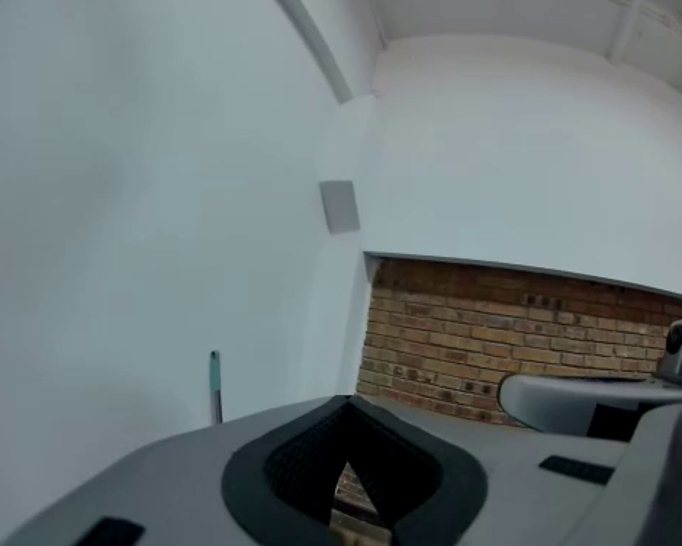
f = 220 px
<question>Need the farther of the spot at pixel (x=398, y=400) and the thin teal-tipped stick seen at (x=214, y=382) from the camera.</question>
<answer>Probably the spot at pixel (x=398, y=400).</answer>
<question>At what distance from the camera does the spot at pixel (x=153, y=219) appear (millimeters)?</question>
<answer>Around 328 mm.</answer>
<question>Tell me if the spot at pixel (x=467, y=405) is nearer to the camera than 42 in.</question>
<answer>yes</answer>
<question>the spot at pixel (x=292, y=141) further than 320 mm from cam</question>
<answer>yes</answer>
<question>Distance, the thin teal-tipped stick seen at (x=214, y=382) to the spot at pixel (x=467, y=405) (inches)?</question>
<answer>Just about 36.8 in.</answer>
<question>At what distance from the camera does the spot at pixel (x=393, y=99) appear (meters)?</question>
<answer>That's 0.985 m.</answer>
